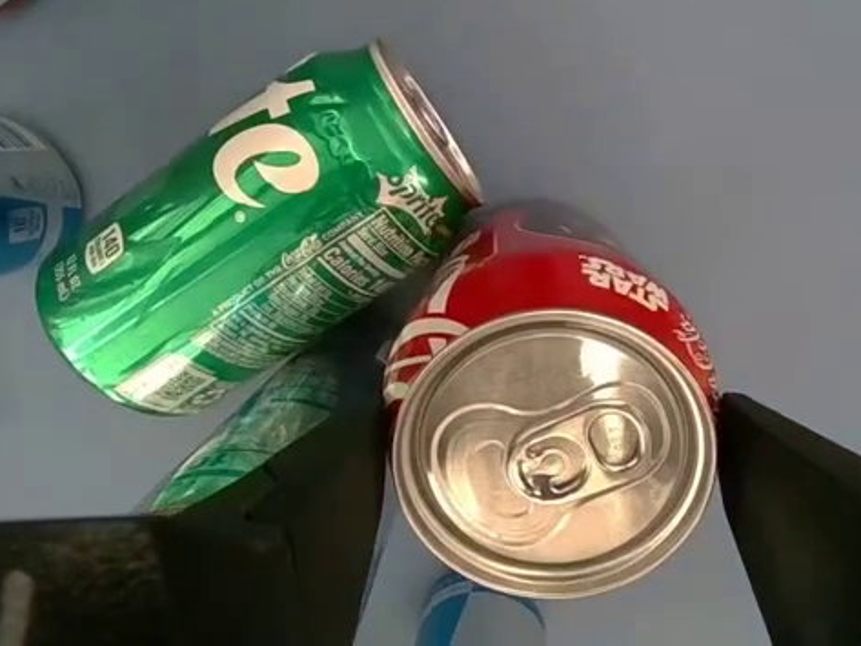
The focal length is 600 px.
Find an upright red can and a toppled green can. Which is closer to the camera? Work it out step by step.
Upright red can: pixel (554, 437), depth ≈ 9.4 cm
Toppled green can: pixel (244, 230), depth ≈ 12.9 cm
Comparison: 9.4 < 12.9
Answer: upright red can
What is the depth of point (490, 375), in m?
0.093
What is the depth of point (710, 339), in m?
0.204
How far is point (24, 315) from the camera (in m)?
0.202
